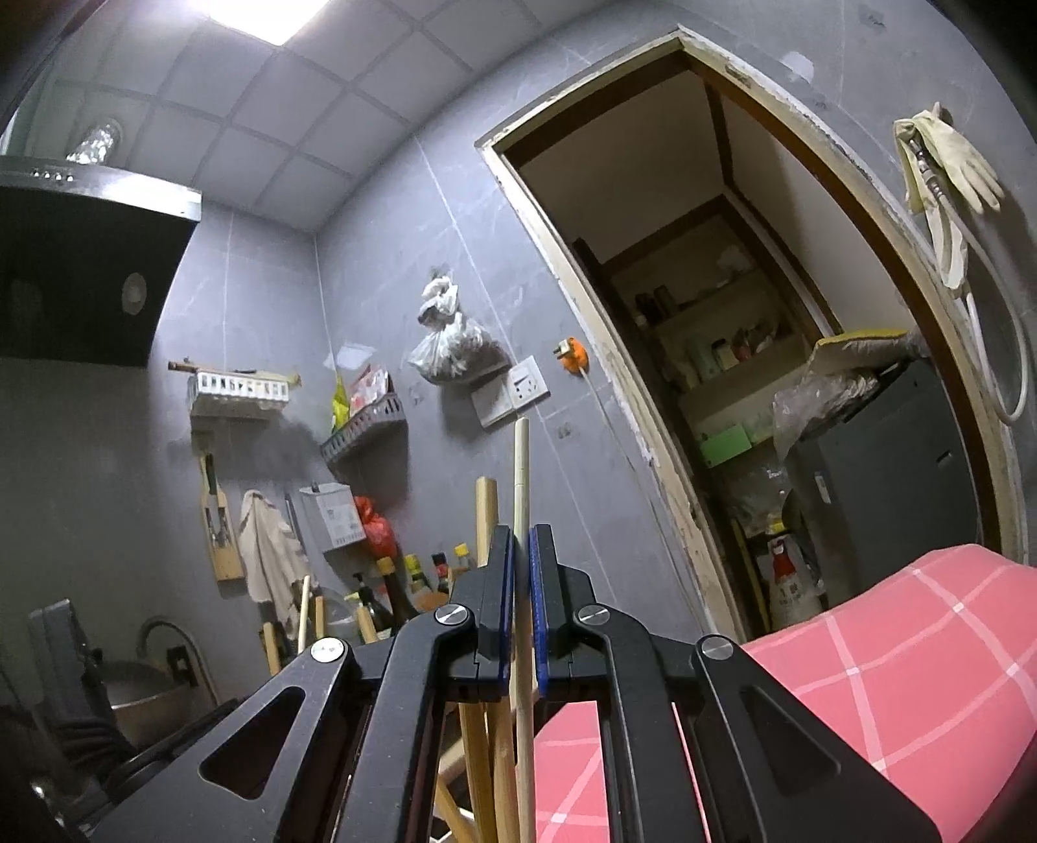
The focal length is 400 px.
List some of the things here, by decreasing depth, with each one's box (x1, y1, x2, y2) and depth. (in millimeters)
1. white plastic bag: [719, 457, 792, 536], 1639 mm
2. red plastic bag: [363, 514, 397, 558], 951 mm
3. gray plastic basket: [320, 392, 406, 465], 913 mm
4. white plastic bag: [773, 370, 879, 462], 912 mm
5. white plastic box: [299, 482, 366, 553], 879 mm
6. white plastic bag: [408, 275, 507, 385], 813 mm
7. orange plug: [554, 337, 589, 375], 760 mm
8. beige cloth: [239, 490, 310, 639], 719 mm
9. white plastic basket: [188, 370, 290, 419], 677 mm

